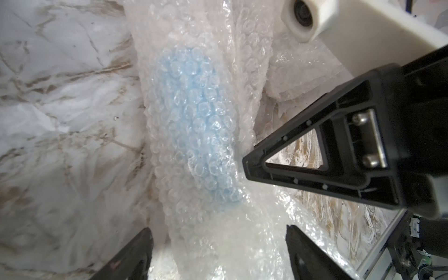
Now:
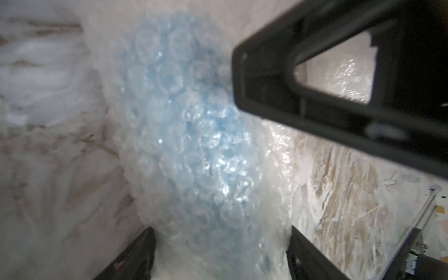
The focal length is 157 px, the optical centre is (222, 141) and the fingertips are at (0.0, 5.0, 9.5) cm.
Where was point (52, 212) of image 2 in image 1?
[87, 183]
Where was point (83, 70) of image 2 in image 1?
[98, 96]
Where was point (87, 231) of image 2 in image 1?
[108, 195]
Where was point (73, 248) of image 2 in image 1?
[100, 206]
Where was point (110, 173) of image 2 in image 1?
[120, 157]
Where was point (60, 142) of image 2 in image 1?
[88, 140]
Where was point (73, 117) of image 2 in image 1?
[94, 124]
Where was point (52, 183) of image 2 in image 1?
[85, 165]
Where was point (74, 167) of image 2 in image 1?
[97, 154]
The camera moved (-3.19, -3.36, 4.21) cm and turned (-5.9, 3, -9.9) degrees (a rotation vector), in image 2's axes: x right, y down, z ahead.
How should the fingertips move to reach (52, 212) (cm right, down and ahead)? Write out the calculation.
Same point in image 1: (87, 183)
Lens distortion: small
Corrected for the turn = (87, 183) rotated by (5.9, -3, 9.9) degrees = (70, 143)
Parallax in y = 143 - 212 = -69 px
Pixels from centre = 143 - 141 = 2 px
Depth = (focal length * move down - pixels from centre * move ahead) / parallax = (157 * (-3.36) - 2 * 4.21) / (-69) = (-527.52 - 8.42) / (-69) = -535.94 / (-69) = 7.8 cm
Right of the camera: about -8.4 cm
Down from the camera: about 3.3 cm
Offset = (right, down, depth) - fingertips = (-8.4, 3.3, 7.8) - (0.0, 5.0, 9.5) = (-8.4, -1.7, -1.7) cm
Between the fingers? no
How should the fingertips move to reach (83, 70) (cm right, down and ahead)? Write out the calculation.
Same point in image 1: (98, 96)
Lens distortion: small
Corrected for the turn = (98, 96) rotated by (5.9, -3, 9.9) degrees = (90, 52)
Parallax in y = 52 - 70 = -18 px
Pixels from centre = 52 - 141 = -89 px
Depth = (focal length * move down - pixels from centre * move ahead) / parallax = (157 * (-3.36) - (-89) * 4.21) / (-18) = (-527.52 - (-374.69)) / (-18) = -152.83 / (-18) = 8.5 cm
Right of the camera: about -7.6 cm
Down from the camera: about -3.7 cm
Offset = (right, down, depth) - fingertips = (-7.6, -3.7, 8.5) - (0.0, 5.0, 9.5) = (-7.6, -8.7, -1.0) cm
Between the fingers? no
